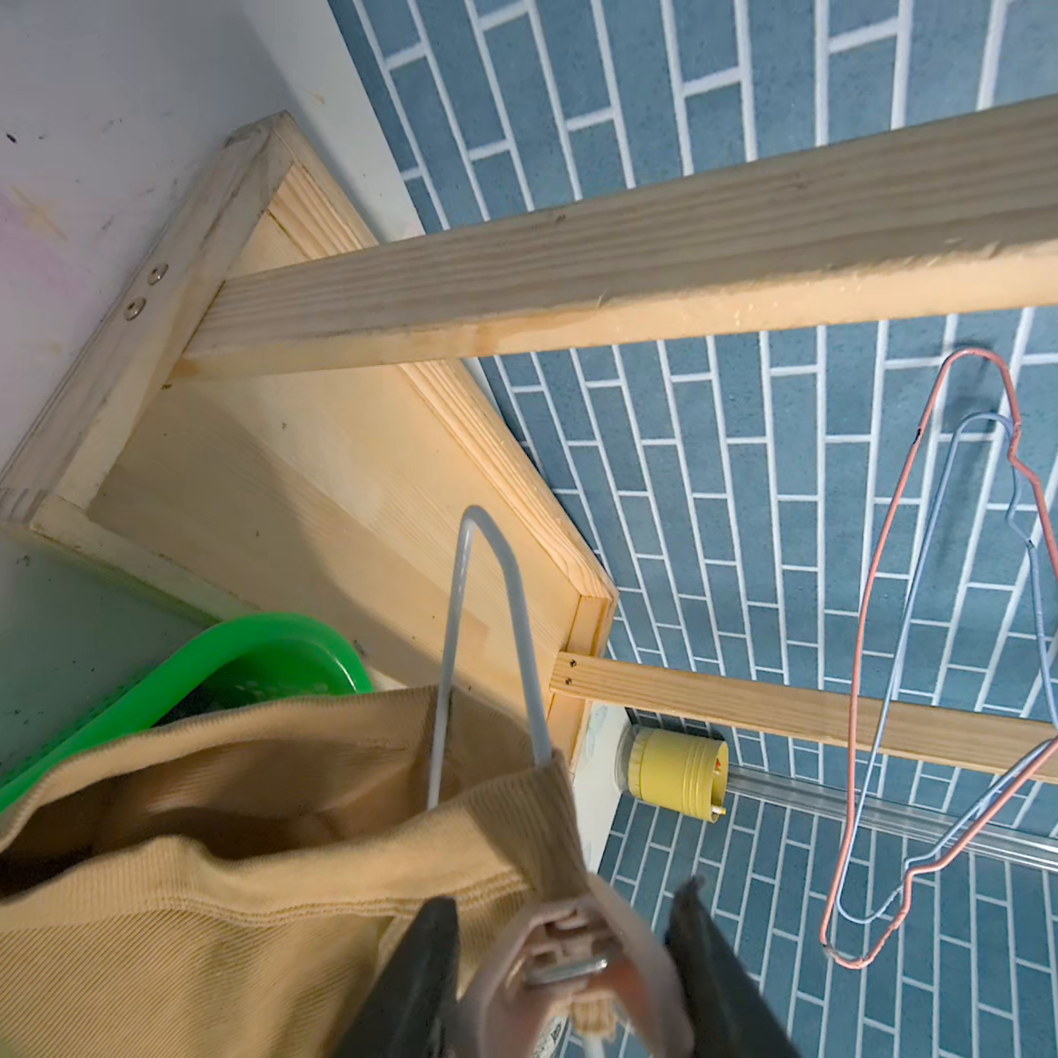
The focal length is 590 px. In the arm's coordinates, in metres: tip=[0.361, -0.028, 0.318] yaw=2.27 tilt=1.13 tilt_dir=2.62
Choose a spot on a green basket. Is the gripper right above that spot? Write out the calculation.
Green basket: at (265, 655)
Where the gripper would land: (561, 903)
Error right in the image ~ 0.116 m (as if seen from straight overhead; perspective puts the point's pixel left of the landing spot)
Error up in the image ~ -0.023 m (as if seen from straight overhead; perspective puts the point's pixel above the landing spot)
Image right, in the arm's axes = (cos(yaw), sin(yaw)) = (cos(2.27), sin(2.27)) = (-0.644, 0.765)
Image up, in the arm's axes = (-sin(yaw), cos(yaw)) = (-0.765, -0.644)
Move = error right * image right + error up * image up = 0.116 * (-0.644, 0.765) + (-0.023) * (-0.765, -0.644) = (-0.057, 0.104) m
Goal = tip + move = (0.361, -0.028) + (-0.057, 0.104) = (0.304, 0.076) m
Distance to move = sqrt((-0.057)**2 + 0.104**2) = 0.119 m
Lined up (within 0.02 m)? 0.119 >= 0.02, so no
